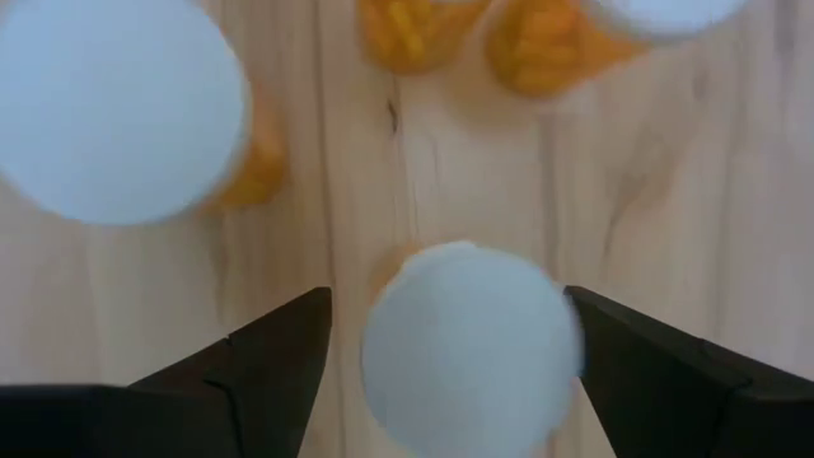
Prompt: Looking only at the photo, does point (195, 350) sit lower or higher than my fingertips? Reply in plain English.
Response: Point (195, 350) is lower in the photo.

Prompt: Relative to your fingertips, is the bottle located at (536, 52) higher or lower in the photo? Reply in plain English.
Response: The bottle located at (536, 52) is higher in the photo.

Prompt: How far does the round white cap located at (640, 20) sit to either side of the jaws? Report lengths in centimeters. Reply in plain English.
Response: Taken left-right from the claw, the round white cap located at (640, 20) is located 3.7 cm to the right.

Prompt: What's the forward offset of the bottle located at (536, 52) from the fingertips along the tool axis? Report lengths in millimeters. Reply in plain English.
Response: The along-axis distance from the fingertips to the bottle located at (536, 52) works out to 48 mm.

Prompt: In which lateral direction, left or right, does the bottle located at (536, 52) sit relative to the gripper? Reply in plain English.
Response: The lateral correction needed for the bottle located at (536, 52) is to the right.

